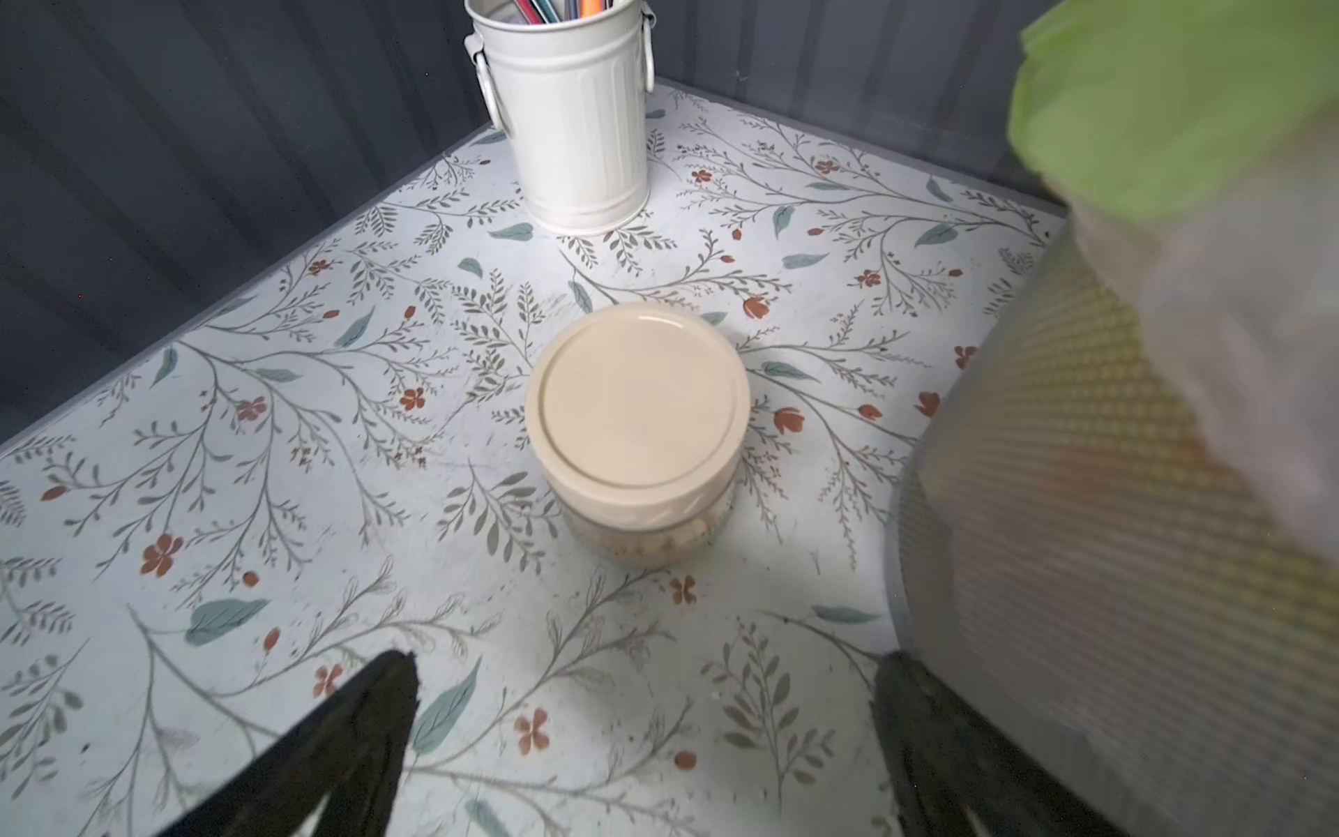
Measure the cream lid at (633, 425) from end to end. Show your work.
Physical size ≈ 7.8 cm
Edge pixels: (608, 525), (663, 306)
Size in the image = √((663 − 608)² + (525 − 306)²) = 226 px
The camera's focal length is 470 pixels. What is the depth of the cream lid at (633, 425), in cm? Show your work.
Distance from the camera = focal length × physical size ÷ size in the image = 470 × 7.8 ÷ 226 = 16.2 cm
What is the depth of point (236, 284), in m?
0.355
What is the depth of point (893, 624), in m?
0.190
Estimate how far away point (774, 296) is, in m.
0.286
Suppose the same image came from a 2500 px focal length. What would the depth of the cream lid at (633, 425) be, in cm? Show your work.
Distance from the camera = focal length × physical size ÷ size in the image = 2500 × 7.8 ÷ 226 = 86.3 cm
